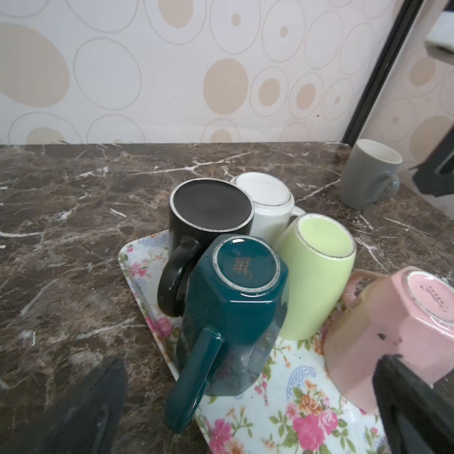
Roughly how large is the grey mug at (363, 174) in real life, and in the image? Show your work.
Real size ≈ 9.6 cm
Opposite edges: (343, 169), (399, 184)
Apparent size = sqrt((399 - 343)^2 + (184 - 169)^2) = 58 px
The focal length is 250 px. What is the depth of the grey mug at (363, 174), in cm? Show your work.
Depth = focal length * real size / apparent size = 250 * 9.6 / 58 = 41.4 cm
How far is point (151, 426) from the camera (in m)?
0.191
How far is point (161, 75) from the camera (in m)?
0.477
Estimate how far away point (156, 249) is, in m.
0.309
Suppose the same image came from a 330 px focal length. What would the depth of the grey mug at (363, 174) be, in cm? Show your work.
Depth = focal length * real size / apparent size = 330 * 9.6 / 58 = 54.6 cm
